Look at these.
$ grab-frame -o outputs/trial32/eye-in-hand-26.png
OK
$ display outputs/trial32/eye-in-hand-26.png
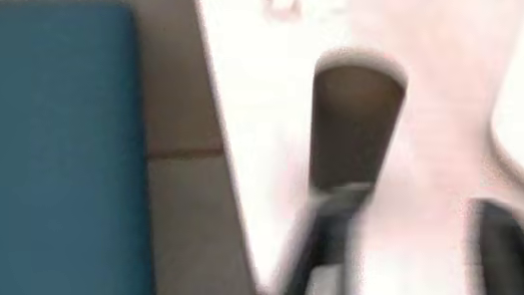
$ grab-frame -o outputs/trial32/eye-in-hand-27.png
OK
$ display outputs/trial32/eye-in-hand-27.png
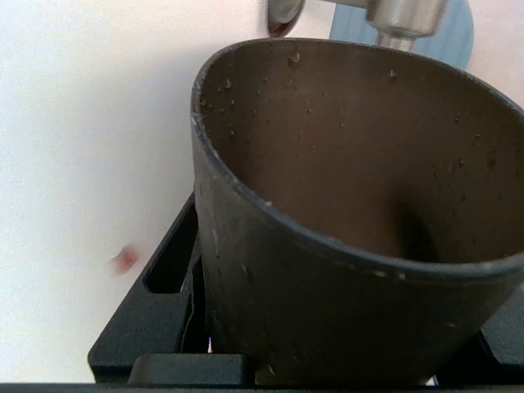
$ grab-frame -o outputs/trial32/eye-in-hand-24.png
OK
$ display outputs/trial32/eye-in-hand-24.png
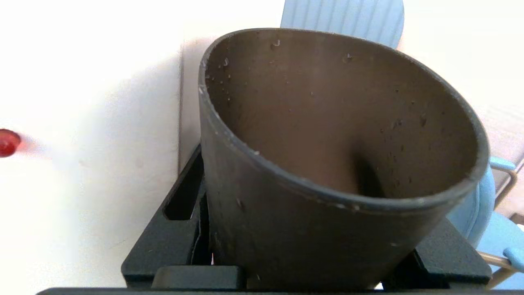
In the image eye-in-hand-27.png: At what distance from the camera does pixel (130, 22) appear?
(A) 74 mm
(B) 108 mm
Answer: (B) 108 mm
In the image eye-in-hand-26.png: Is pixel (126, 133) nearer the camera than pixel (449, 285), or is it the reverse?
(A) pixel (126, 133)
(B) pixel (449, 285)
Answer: (B) pixel (449, 285)
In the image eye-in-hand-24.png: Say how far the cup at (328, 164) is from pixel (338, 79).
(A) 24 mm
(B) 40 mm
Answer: (B) 40 mm
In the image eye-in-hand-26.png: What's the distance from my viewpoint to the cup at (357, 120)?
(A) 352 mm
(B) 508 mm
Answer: (B) 508 mm
